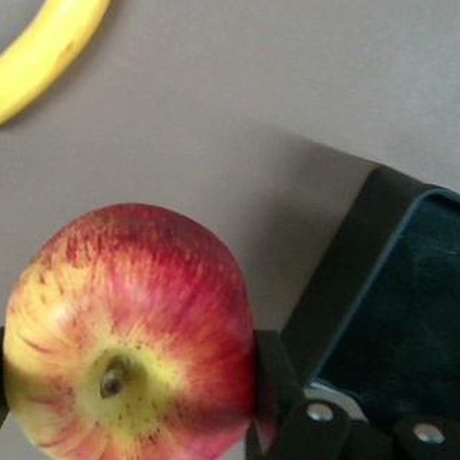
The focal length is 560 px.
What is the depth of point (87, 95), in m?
0.41
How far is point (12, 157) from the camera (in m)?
0.42
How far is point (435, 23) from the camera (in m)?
0.38
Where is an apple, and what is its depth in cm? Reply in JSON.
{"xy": [127, 345], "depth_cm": 13.3}
